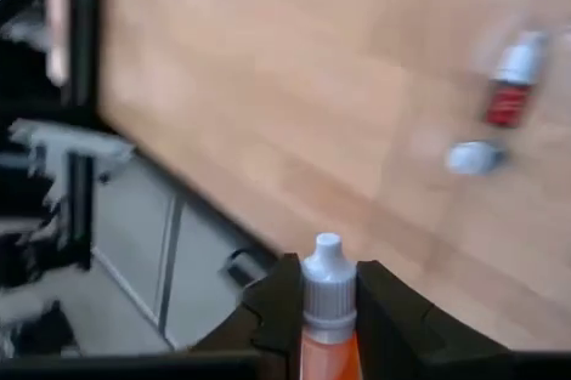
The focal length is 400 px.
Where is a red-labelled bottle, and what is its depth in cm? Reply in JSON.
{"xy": [514, 79], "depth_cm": 20.4}
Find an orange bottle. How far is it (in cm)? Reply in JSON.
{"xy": [331, 351], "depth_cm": 9.7}
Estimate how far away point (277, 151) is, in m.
0.352
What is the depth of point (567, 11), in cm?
19.8
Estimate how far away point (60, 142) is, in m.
0.529
